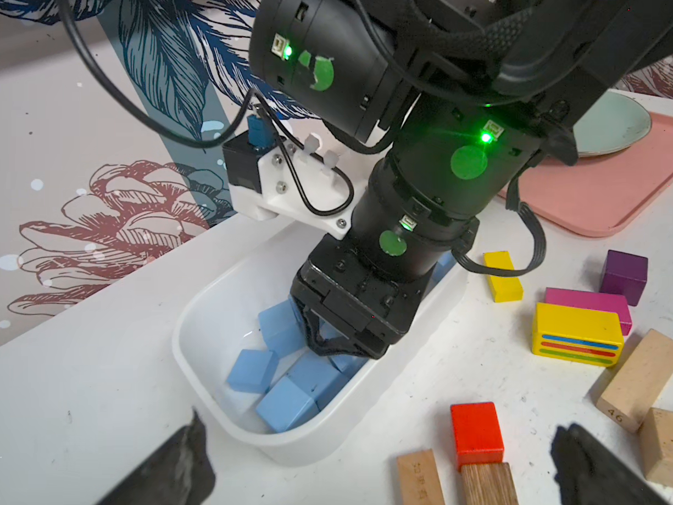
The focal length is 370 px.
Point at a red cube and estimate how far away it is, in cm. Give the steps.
Position in the image: (476, 432)
Edges: (454, 438), (500, 432)
Span in the image = sqrt((500 - 454)**2 + (438 - 432)**2) = 46 px
Actual span ~ 2.9 cm
Distance from the camera = focal length * actual span / span in the image = 370 * 2.9 / 46 = 23.3 cm
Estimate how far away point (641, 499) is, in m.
0.068
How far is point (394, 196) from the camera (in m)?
0.182
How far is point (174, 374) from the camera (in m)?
0.336
